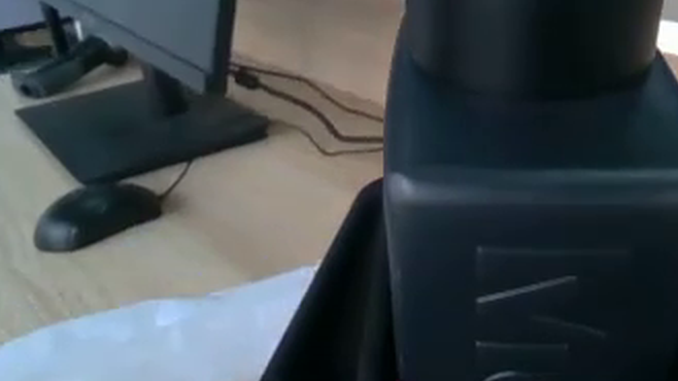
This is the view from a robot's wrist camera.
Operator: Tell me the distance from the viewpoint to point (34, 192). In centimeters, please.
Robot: 61.7 cm.
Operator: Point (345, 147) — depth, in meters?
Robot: Roughly 0.647 m.
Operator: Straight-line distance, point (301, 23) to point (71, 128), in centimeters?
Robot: The distance is about 25.6 cm.
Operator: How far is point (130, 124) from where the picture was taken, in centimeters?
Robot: Looks like 71.0 cm.
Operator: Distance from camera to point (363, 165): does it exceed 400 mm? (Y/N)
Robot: Y.
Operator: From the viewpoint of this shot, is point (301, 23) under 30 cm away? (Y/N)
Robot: N.
